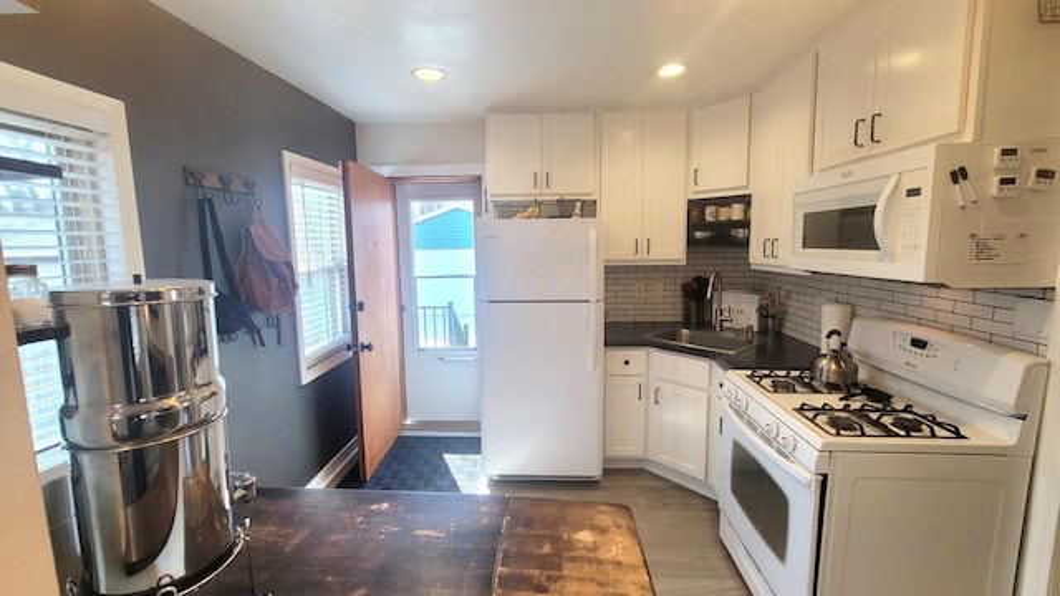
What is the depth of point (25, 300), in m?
0.659
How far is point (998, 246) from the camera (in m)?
1.322
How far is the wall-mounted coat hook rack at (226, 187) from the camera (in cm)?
194.4
